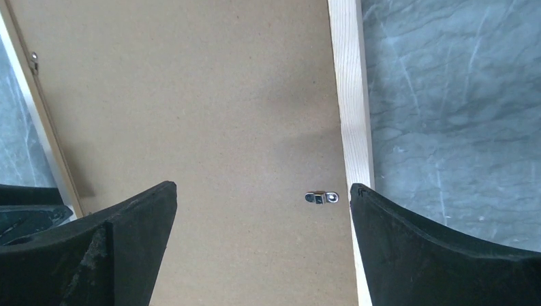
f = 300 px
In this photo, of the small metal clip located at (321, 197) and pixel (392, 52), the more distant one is the small metal clip located at (321, 197).
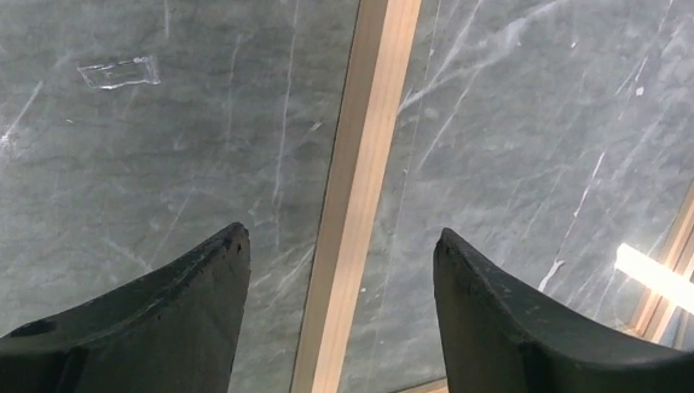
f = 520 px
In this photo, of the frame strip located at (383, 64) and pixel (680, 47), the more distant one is pixel (680, 47).
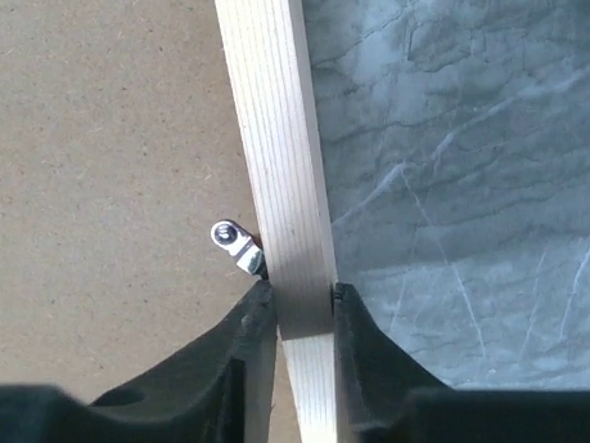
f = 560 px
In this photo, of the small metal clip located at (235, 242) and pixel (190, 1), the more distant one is the small metal clip located at (235, 242).
